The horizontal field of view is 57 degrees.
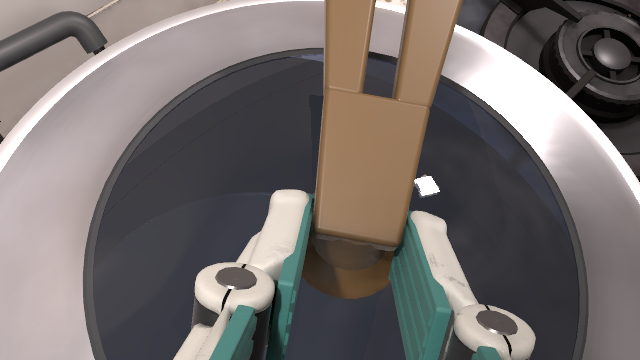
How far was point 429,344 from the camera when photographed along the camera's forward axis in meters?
0.13

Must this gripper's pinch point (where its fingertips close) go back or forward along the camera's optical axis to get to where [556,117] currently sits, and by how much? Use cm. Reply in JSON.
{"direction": "forward", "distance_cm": 9.2}

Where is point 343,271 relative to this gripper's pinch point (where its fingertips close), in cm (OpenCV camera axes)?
(-0.2, 0.6, 2.1)

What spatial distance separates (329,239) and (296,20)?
13.1cm

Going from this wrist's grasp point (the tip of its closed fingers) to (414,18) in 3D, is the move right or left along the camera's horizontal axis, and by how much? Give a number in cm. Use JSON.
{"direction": "right", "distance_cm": 2.1}

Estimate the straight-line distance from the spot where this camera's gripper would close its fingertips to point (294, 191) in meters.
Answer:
0.03

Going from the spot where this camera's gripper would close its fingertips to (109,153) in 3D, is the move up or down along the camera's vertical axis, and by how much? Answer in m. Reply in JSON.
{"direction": "up", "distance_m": 0.034}

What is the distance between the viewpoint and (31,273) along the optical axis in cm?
20.7

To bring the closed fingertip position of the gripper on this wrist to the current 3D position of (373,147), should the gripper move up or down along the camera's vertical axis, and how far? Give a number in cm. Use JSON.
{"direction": "up", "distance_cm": 3.4}

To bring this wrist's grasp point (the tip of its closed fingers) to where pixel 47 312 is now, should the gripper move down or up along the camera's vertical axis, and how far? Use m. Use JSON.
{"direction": "down", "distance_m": 0.021}

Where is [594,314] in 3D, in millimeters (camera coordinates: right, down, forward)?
(100, 49, 213)

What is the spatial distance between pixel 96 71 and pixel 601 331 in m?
0.24

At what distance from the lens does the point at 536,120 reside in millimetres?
253

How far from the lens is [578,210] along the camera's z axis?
232 mm

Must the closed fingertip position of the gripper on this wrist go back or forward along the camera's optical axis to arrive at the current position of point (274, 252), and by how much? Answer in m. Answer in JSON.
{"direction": "back", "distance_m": 0.031}

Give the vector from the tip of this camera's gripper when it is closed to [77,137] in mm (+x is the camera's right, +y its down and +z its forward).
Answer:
(-106, -41, 63)

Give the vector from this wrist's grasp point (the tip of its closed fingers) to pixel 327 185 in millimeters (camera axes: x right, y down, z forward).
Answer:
(-7, -22, 3)

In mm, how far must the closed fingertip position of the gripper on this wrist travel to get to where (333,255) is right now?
15

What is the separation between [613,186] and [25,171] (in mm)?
245

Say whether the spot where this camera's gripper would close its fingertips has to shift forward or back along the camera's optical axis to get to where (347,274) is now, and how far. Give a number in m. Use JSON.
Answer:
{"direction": "forward", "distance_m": 0.021}
